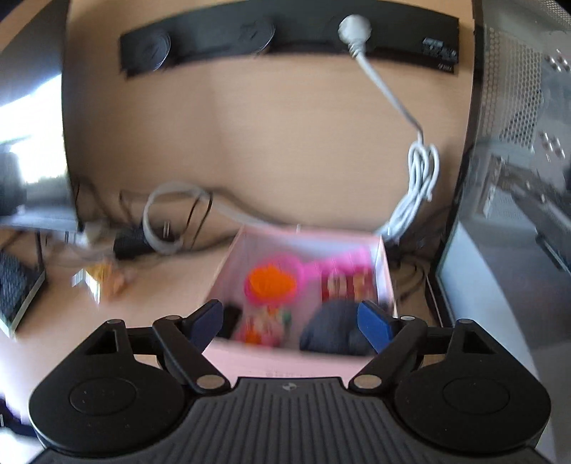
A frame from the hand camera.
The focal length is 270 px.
Query: Is the pink box located at (286, 364) further away from the camera than the black power strip located at (286, 39)? Answer yes or no.
Result: No
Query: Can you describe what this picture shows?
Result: A pale pink box holding colourful items sits on a desk between dark equipment, with a black strip and a white cable on the wall behind it and a black gripper in the foreground.
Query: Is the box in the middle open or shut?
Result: Open
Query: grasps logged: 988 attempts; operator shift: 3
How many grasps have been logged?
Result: 988 grasp attempts have been logged.
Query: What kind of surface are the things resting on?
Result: A light-coloured desk or tabletop
